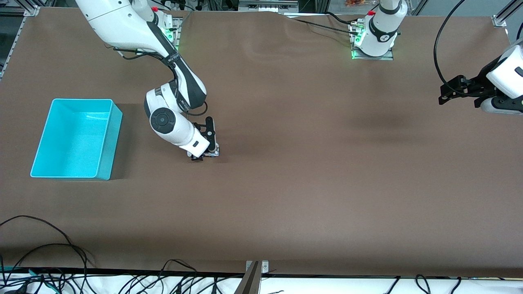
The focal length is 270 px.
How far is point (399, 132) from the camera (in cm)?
112.8
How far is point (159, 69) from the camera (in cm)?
122.8
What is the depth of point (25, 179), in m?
1.067
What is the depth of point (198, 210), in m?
1.023
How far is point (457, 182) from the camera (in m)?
1.060
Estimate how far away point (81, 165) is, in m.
1.077
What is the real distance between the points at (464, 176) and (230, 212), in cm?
94.5
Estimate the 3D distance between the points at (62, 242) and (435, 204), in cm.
141.7
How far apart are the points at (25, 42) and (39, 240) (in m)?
0.955
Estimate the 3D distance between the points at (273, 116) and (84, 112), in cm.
82.0
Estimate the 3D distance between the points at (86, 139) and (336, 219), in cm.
106.6
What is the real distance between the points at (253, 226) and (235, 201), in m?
0.113
